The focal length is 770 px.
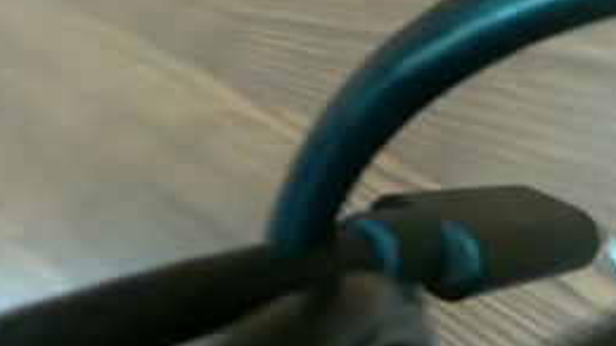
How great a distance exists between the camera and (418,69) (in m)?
0.084

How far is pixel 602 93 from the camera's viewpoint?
0.300 metres

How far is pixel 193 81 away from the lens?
0.463 metres

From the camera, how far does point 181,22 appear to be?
48.1 centimetres

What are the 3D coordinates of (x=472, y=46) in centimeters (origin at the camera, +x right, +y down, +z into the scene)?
(1.8, -1.4, 8.0)

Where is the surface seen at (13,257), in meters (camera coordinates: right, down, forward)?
(-0.205, 0.058, 0.556)

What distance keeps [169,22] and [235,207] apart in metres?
0.140

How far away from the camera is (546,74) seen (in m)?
0.317

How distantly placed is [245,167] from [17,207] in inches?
8.87

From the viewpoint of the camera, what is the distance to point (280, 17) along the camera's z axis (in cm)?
42.4

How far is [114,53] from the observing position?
52.1cm

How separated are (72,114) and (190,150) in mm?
130

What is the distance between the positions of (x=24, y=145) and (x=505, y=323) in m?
0.395

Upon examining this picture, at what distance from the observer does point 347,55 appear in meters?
0.388

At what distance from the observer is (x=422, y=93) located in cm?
8.6

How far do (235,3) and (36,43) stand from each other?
8.44 inches

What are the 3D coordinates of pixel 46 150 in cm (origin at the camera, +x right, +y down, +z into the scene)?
(-18.3, -1.7, 55.3)

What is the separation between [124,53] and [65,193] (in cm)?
10.2
